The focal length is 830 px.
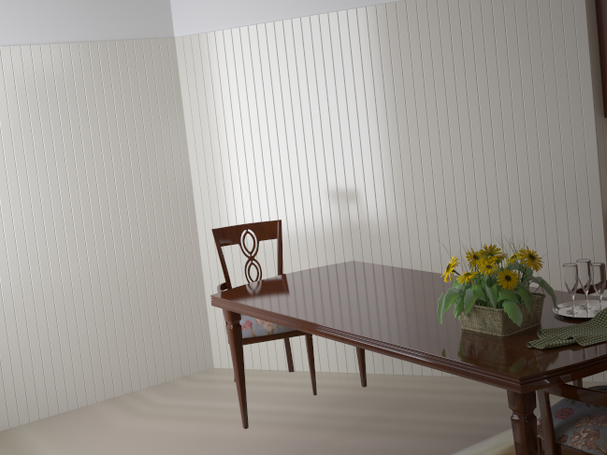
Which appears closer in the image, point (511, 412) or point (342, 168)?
point (511, 412)

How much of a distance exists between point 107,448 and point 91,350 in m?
0.76

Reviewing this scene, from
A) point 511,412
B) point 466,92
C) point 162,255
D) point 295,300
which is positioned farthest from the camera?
point 162,255

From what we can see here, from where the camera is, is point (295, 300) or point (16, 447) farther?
point (16, 447)

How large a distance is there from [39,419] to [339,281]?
2.00 meters

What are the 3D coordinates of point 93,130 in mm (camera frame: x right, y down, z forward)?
(-1141, -527, 4419)

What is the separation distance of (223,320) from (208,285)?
0.22m

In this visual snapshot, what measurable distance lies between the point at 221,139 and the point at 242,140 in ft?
0.45

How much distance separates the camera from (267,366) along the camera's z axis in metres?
4.80

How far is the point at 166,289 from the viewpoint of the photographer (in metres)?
4.73

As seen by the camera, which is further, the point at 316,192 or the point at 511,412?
the point at 316,192

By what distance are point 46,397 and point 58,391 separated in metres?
0.07

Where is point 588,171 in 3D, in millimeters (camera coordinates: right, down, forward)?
(1343, -267, 3941)

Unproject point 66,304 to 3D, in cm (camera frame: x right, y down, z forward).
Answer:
(-126, 41, 440)

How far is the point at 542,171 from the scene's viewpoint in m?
4.02

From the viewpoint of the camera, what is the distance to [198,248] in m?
4.83

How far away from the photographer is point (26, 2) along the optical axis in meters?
4.18

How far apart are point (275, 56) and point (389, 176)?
35.5 inches

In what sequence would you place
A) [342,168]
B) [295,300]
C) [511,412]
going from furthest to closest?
[342,168]
[511,412]
[295,300]

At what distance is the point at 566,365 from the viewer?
209cm

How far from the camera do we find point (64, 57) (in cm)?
430

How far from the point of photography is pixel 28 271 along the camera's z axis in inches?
168

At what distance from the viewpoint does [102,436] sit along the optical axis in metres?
4.03
